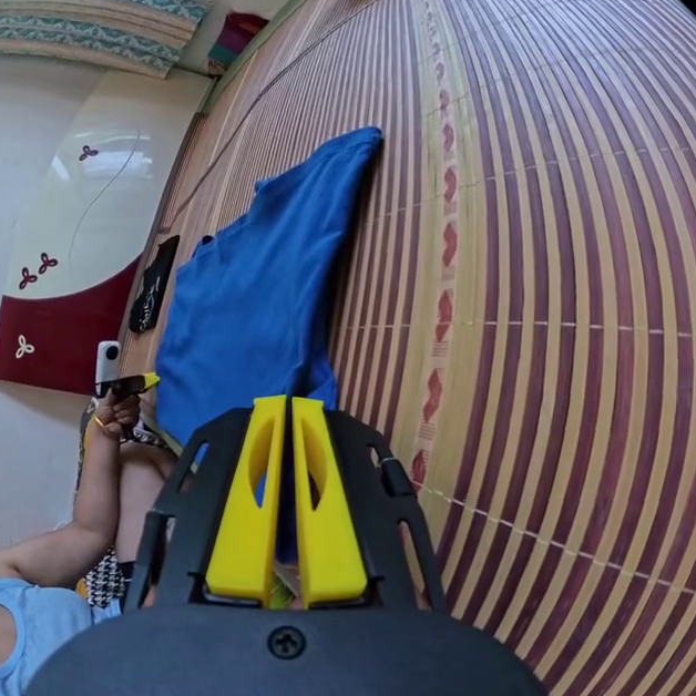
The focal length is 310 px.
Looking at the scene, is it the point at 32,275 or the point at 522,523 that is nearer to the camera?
the point at 522,523

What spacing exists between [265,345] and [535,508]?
0.976ft

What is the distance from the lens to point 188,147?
1631 mm

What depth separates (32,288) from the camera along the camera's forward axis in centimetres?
109.9

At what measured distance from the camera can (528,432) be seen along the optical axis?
14.2 cm

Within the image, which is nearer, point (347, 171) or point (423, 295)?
point (423, 295)

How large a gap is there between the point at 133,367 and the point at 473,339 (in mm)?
1519

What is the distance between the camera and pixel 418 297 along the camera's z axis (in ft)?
0.73

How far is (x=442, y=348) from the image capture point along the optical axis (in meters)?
0.20

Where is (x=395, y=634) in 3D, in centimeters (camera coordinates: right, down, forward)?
(1.1, 4.9, 4.0)

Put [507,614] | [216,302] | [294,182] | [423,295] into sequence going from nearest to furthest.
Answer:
[507,614] < [423,295] < [294,182] < [216,302]

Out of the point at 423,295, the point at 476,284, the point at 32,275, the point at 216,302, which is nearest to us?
the point at 476,284

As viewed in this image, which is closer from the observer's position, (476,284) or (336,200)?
(476,284)

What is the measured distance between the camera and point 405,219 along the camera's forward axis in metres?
0.25

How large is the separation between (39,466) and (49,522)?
385 mm

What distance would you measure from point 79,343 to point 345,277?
173.3cm

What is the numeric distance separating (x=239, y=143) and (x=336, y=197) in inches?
24.20

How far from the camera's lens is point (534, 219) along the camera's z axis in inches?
6.40

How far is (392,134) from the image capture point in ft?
0.91

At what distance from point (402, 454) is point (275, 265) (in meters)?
0.27

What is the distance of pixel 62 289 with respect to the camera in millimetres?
1205

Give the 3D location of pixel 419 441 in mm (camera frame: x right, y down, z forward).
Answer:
(47, 58, 191)

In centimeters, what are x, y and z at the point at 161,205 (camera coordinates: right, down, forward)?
(-105.4, -90.3, 155.1)
